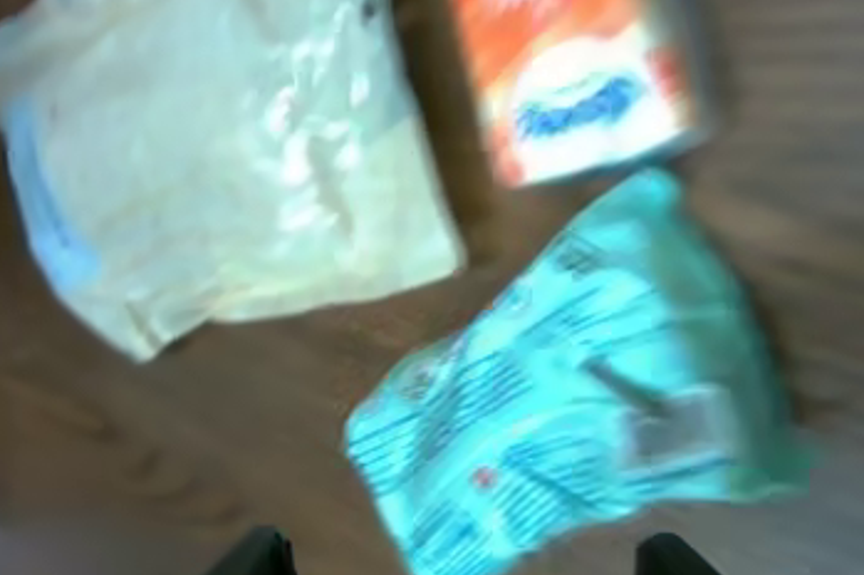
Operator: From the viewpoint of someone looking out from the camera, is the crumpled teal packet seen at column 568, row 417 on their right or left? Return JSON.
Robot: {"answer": "right"}
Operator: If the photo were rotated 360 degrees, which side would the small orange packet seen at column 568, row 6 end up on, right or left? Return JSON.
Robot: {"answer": "right"}
